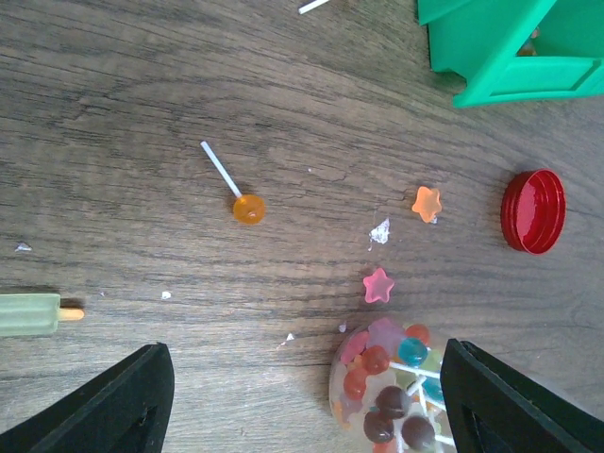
fingertip line-up move for the orange lollipop: 28 mm left / 8 mm up
fingers closest to the green ice-pop sweet or the orange star near x=427, y=202: the green ice-pop sweet
the pink star near x=377, y=284 offset from gripper (L/R): 42 mm right
the round red lid lateral displacement relative to the gripper: 181 mm right
